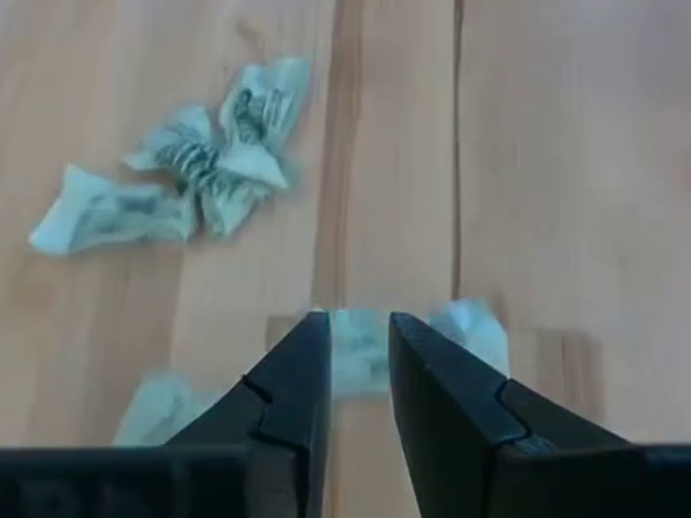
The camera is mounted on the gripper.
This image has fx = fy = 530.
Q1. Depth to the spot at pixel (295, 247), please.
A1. Its depth is about 17.5 cm.

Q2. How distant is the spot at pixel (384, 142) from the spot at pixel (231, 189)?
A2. Roughly 5.4 cm in a straight line.

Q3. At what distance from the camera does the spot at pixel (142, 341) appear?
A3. Around 16.9 cm.

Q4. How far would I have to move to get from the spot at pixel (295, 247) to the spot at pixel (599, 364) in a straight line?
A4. About 9.8 cm, straight-line.

